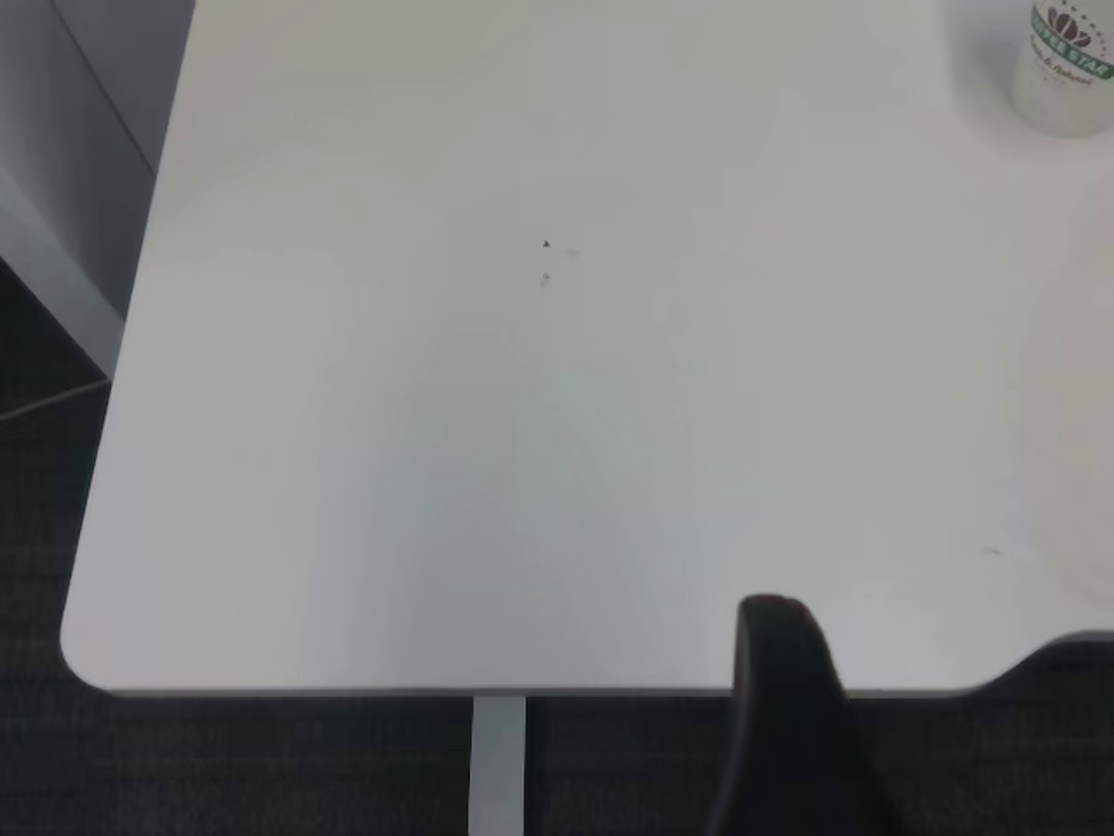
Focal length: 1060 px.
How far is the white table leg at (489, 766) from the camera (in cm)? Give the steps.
Physical span ≈ 6.5 cm
Opposite edges: (470, 766), (524, 766)
Span in pixels = 524 - 470 = 54 px
Distance from the camera = focal length · physical span / span in pixels = 1060 · 6.5 / 54 = 127.6 cm
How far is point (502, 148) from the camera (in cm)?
61.3
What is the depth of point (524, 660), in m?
0.487
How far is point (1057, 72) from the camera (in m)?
0.575
